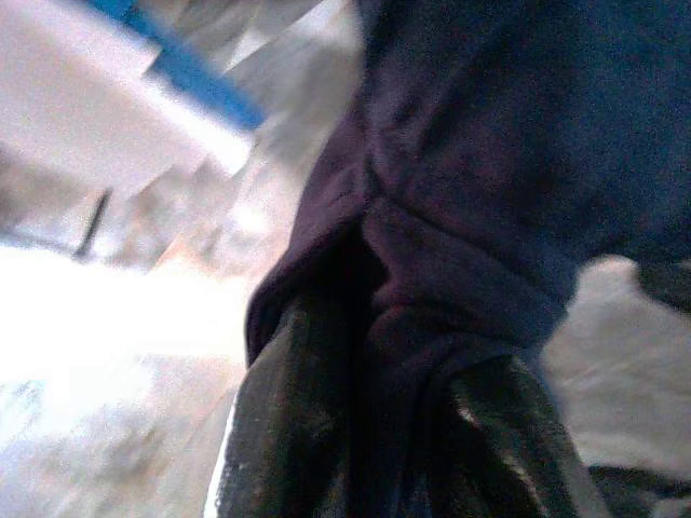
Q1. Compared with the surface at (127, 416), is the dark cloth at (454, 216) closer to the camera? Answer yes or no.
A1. Yes.

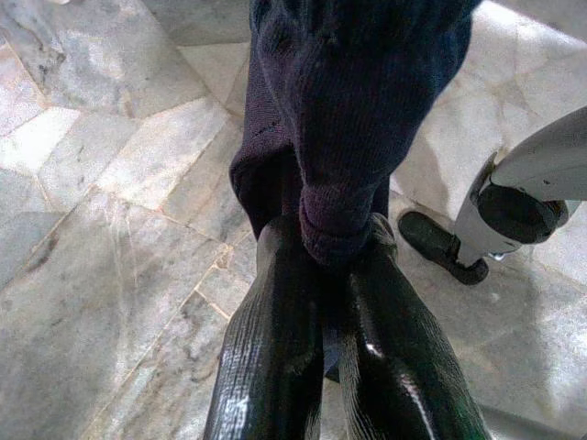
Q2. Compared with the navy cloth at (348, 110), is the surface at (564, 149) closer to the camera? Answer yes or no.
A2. No.

